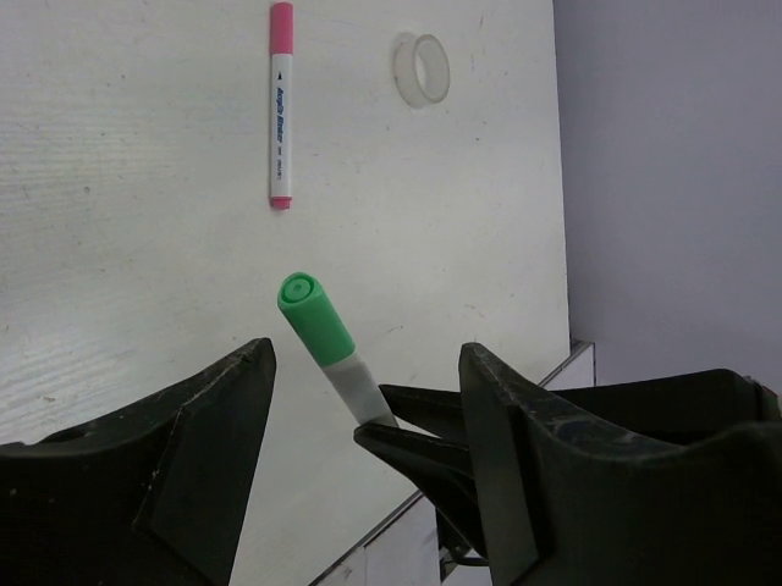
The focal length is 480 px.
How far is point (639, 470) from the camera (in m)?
0.044
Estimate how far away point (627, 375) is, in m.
0.692
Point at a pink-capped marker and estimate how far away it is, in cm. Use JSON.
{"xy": [281, 36], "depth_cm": 28.6}
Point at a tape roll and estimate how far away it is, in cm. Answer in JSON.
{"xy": [422, 49], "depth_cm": 38.1}
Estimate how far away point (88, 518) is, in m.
0.058
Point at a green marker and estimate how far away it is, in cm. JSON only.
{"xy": [306, 305], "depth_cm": 12.3}
